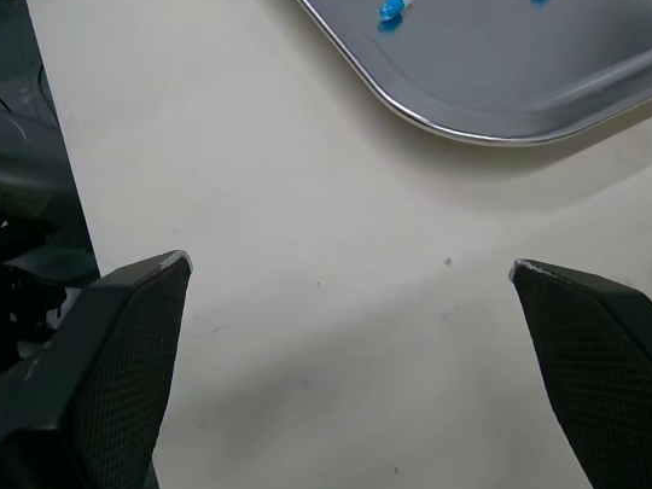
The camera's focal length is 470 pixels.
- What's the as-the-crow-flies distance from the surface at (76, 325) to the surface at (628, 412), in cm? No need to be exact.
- 8 cm.
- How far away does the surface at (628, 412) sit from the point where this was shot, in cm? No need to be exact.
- 7 cm.
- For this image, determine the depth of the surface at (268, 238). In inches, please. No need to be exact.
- 6 in.
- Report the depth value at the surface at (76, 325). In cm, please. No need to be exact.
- 6 cm.
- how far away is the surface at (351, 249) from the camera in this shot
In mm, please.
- 151 mm.
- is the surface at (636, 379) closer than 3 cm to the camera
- No.
